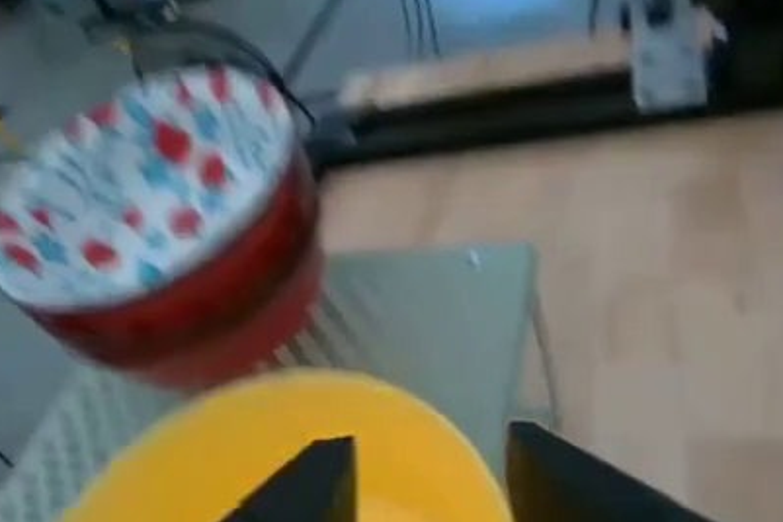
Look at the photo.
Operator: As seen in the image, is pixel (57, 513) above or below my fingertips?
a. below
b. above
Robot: a. below
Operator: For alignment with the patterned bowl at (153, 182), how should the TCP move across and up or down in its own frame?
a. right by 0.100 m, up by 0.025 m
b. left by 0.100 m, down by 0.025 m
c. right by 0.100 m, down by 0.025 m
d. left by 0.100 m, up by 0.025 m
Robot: d. left by 0.100 m, up by 0.025 m
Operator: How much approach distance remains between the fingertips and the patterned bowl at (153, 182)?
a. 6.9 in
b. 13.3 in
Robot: a. 6.9 in
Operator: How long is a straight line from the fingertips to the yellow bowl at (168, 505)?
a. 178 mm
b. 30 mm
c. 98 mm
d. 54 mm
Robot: c. 98 mm
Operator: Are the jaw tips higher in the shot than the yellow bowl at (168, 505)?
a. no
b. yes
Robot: b. yes
